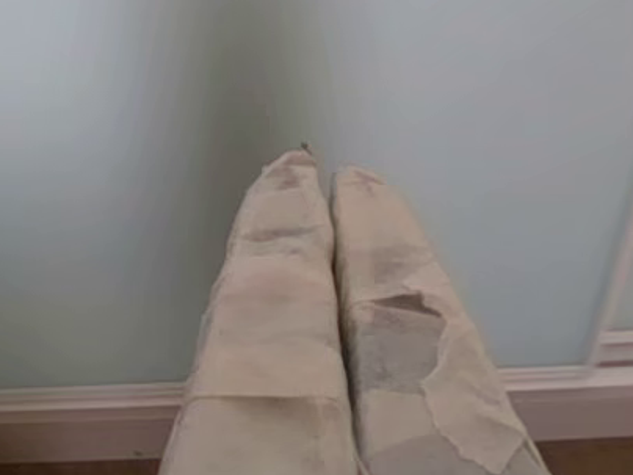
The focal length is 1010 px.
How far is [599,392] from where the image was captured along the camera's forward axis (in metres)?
0.890

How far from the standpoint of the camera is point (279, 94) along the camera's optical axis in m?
0.706

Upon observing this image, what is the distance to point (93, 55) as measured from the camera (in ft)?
2.208

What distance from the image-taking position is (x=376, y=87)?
71.1 centimetres

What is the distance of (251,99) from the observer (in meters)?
0.708

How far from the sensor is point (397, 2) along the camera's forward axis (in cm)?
67.1

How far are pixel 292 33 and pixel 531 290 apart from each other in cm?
31.5

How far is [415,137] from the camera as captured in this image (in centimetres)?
74.2

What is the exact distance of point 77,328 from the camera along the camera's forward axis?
831 mm

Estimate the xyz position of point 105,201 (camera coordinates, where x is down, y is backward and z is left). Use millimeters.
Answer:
(-26, -750, 158)

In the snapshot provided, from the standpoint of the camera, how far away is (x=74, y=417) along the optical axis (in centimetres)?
87.0

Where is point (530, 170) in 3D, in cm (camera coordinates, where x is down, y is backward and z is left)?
(-4.9, -77.1, -15.7)

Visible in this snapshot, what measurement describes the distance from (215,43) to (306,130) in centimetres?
9.3

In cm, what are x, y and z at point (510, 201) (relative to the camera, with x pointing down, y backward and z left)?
(-2.7, -78.7, -14.5)

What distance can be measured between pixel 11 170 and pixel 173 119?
12.6 centimetres

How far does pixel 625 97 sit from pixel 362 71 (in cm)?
19.0
